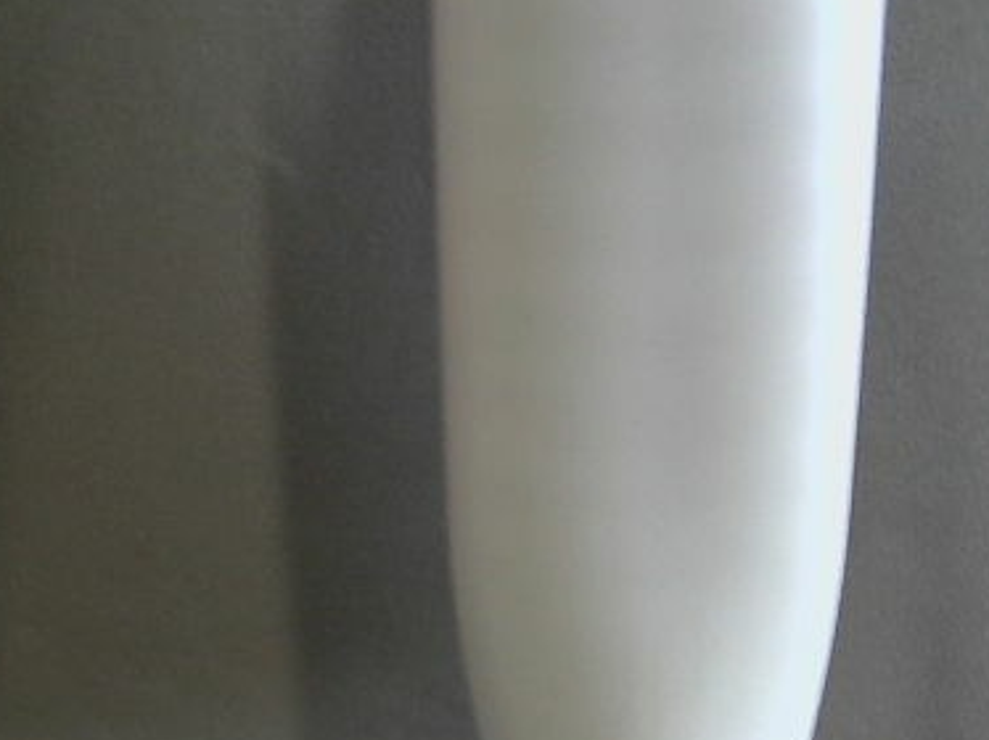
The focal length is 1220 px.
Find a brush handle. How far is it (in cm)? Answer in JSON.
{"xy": [659, 14], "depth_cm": 11.6}
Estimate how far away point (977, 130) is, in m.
0.184
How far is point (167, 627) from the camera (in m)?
0.189
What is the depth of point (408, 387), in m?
0.186
